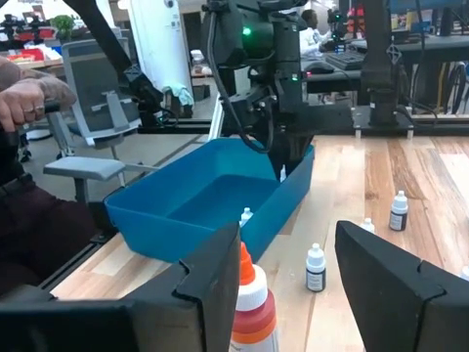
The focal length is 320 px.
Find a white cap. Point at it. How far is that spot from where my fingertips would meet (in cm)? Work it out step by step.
Where the fingertips would meet: pixel (287, 231), depth ≈ 10.9 cm
White cap: pixel (317, 262), depth ≈ 29.9 cm
Ahead = object depth - fingertip depth = 29.9 - 10.9 = 19.0 cm
Right of the fingertips ≈ 4.6 cm
Down from the fingertips ≈ 6.1 cm
Distance = √(ahead² + right² + down²) = √(19.0² + 4.6² + 6.1²) = 20.5 cm
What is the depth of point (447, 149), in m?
0.60
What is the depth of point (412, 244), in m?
0.36
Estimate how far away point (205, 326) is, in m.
0.06
